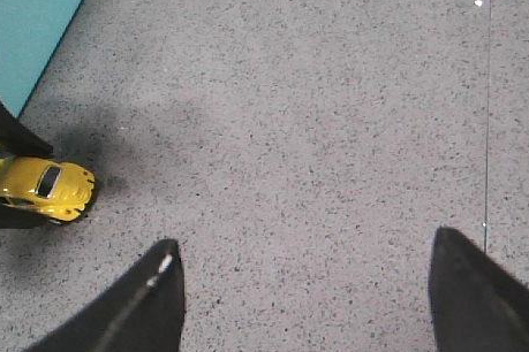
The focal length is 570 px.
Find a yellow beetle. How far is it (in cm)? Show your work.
Pixel: (46, 186)
Edges: (27, 209), (44, 159)
Span in pixels = sqrt((44 - 27)^2 + (209 - 159)^2) = 53 px
Actual span: about 3.8 cm
Distance from the camera = focal length * actual span / span in pixels = 570 * 3.8 / 53 = 40.9 cm
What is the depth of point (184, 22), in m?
0.525
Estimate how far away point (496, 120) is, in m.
0.386
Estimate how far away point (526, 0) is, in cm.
43.2
